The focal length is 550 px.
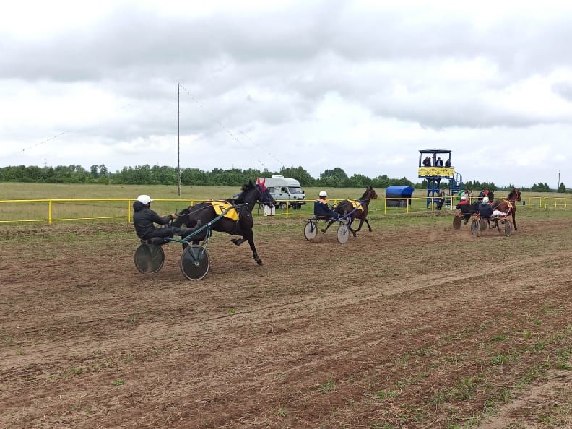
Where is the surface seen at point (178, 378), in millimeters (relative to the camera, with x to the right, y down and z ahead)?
(-1043, 1592, 5352)

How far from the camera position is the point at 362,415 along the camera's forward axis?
4418mm

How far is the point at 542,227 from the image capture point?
82.1ft

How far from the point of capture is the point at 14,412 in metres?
4.58

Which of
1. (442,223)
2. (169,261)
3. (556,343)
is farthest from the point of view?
(442,223)

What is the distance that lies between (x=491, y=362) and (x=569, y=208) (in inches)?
1713

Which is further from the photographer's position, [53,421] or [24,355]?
[24,355]

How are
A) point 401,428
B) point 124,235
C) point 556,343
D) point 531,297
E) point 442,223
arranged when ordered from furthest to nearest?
point 442,223, point 124,235, point 531,297, point 556,343, point 401,428

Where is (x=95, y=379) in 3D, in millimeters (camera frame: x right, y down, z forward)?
(-1814, 1586, 5343)

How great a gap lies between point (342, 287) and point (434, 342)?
3744mm

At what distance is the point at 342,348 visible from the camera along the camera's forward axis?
626 cm

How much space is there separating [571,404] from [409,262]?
8.70 metres

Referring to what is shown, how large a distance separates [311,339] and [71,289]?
5141 millimetres

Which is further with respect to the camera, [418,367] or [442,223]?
[442,223]

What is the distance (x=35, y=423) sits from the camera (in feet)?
14.4

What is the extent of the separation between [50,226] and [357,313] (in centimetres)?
1466

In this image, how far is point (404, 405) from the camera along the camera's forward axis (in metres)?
4.60

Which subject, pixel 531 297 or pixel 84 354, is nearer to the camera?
pixel 84 354

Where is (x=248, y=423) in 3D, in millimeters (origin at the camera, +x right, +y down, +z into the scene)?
(-300, 1663, 4312)

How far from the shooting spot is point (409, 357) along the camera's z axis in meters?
5.90

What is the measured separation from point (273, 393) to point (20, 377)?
8.12 ft

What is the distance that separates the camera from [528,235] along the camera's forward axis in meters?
20.8

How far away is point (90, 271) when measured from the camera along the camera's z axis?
457 inches
